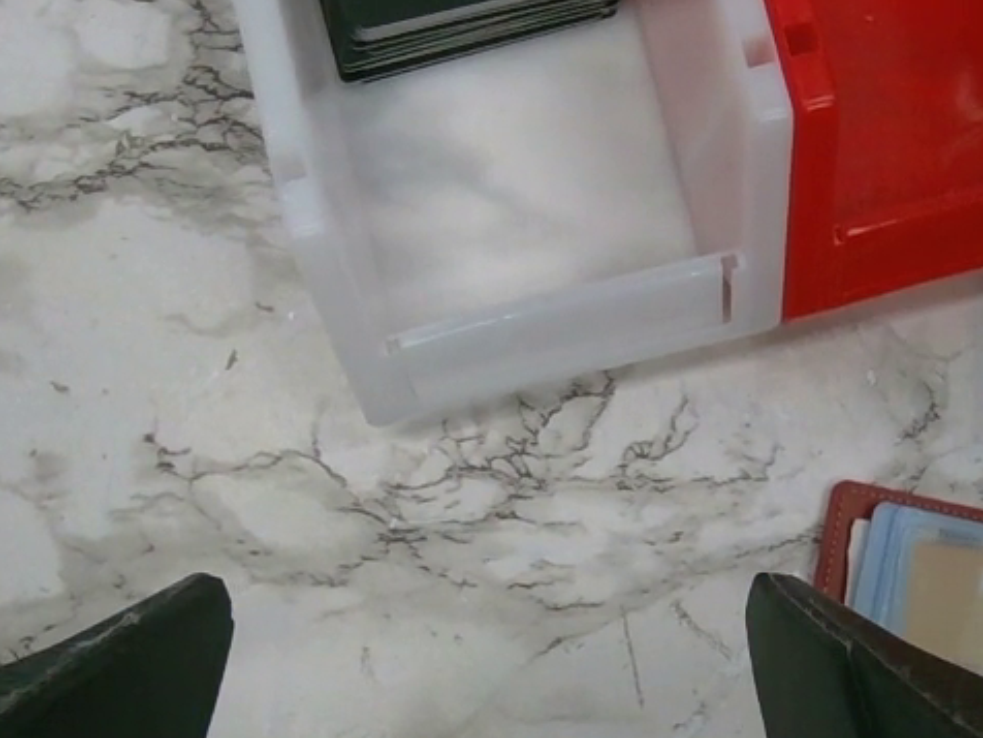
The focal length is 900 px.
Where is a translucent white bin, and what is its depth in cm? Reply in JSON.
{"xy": [535, 191], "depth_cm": 28.1}
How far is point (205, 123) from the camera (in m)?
0.28
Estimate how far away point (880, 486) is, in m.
0.28
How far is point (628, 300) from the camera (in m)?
0.24
